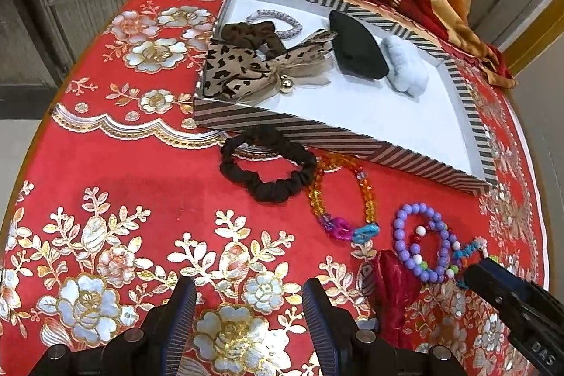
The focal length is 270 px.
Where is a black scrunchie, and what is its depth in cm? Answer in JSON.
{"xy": [262, 136], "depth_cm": 18.8}
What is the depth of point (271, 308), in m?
0.179
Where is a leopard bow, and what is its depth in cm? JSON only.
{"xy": [235, 74], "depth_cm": 18.3}
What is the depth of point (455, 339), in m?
0.194
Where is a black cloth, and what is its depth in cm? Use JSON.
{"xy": [359, 55], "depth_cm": 21.8}
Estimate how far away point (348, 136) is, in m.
0.185
